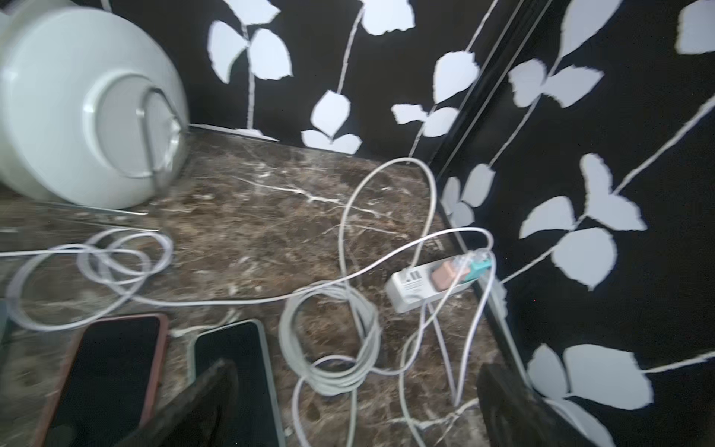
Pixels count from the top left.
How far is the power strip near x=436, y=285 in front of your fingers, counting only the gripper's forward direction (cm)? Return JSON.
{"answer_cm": 23.6}
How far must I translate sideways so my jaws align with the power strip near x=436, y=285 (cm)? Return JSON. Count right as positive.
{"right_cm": 12.1}
